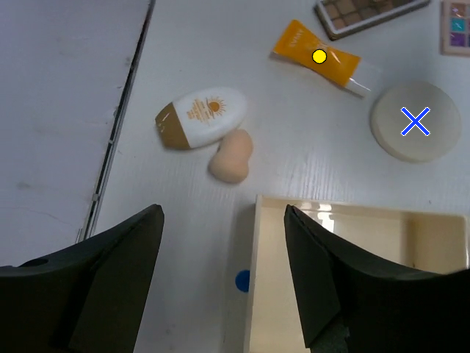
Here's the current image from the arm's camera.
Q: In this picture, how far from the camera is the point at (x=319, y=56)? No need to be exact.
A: It's about 30 cm away.
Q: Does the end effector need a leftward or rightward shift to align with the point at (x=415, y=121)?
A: Right.
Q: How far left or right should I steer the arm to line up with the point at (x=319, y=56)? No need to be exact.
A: 9 cm right, more or less.
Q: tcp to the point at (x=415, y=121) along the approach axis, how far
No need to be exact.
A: 16 cm more.
